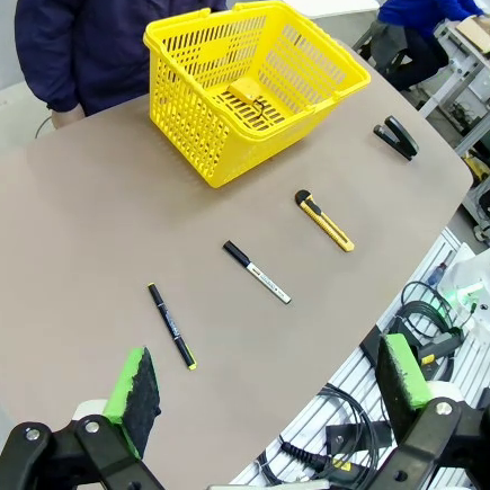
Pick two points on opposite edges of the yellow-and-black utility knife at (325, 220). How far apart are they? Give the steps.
Actual size ≈ 14.6 cm
Edge pixels: (297, 192), (353, 248)
Size in pixels = √((353 − 297)² + (248 − 192)²) = 79 px
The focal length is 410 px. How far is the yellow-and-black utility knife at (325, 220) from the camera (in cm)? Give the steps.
Distance from the camera = focal length × actual size ÷ size in pixels = 410 × 14.6 ÷ 79 = 75.8 cm
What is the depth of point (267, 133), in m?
0.527
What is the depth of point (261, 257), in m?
0.662
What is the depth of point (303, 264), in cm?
68.7
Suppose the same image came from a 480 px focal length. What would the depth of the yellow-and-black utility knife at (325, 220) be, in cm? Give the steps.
Distance from the camera = focal length × actual size ÷ size in pixels = 480 × 14.6 ÷ 79 = 88.7 cm
